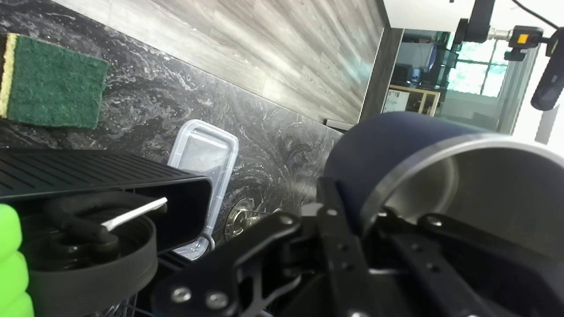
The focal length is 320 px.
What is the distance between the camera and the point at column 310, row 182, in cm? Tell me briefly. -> The depth is 104.1 cm.
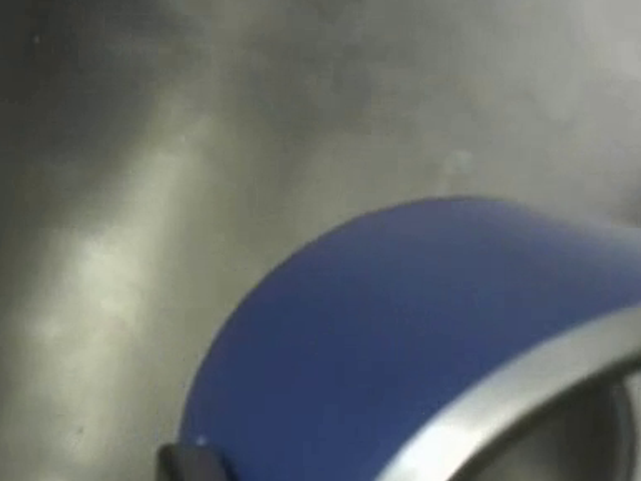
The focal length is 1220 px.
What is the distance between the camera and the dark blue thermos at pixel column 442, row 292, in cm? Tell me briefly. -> The depth is 15.0 cm.
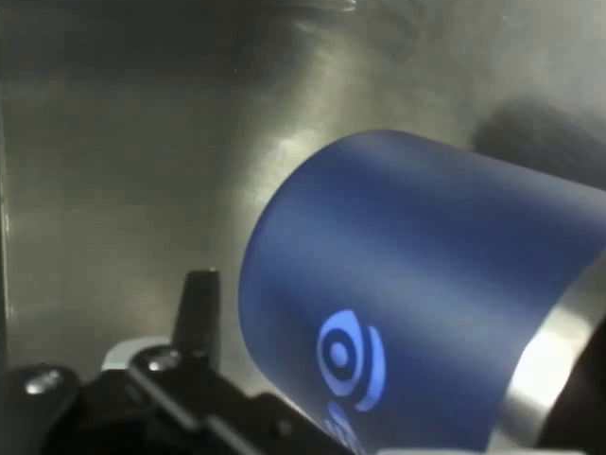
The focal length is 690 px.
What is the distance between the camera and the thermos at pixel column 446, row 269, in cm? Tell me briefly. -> The depth is 17.0 cm.
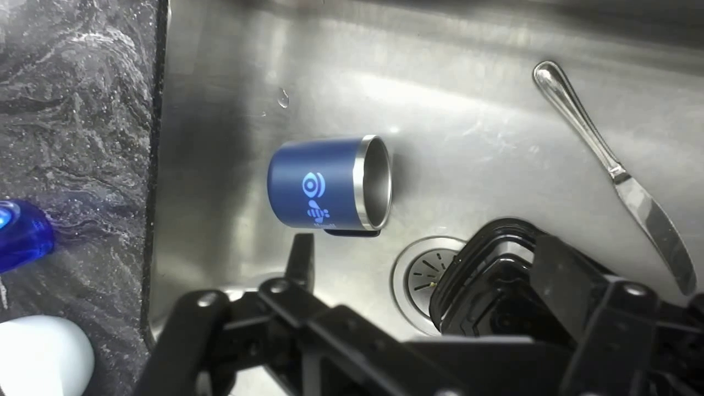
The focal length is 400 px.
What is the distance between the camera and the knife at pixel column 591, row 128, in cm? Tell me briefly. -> The depth is 34.4 cm.
